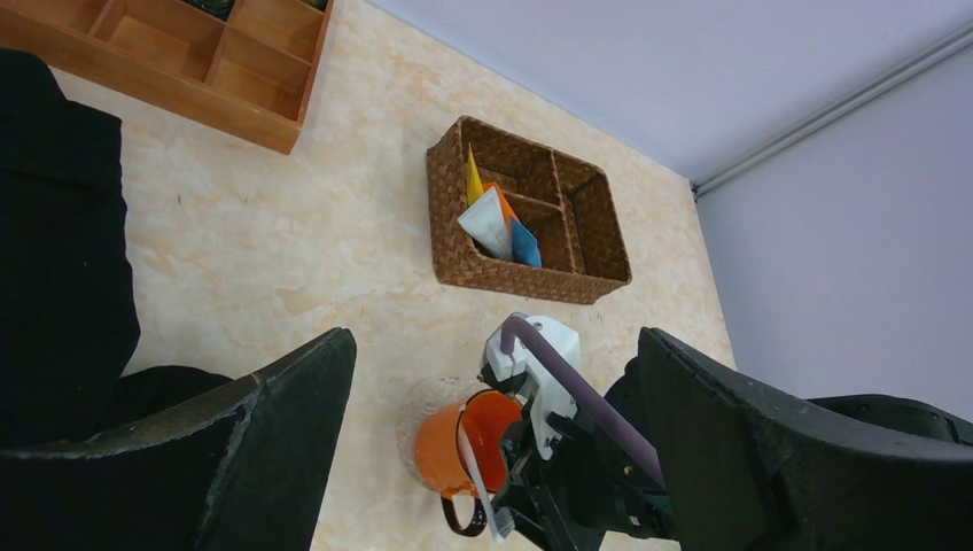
Query: For a person standing where the camera is and facing the same way, which hand, right or left, is nearer to the black cloth located at (69, 327)?
Result: left
Query: If the two vertical halves of the frame changed places, would the part of the black cloth located at (69, 327) be found to the right of the centre line?
Result: yes
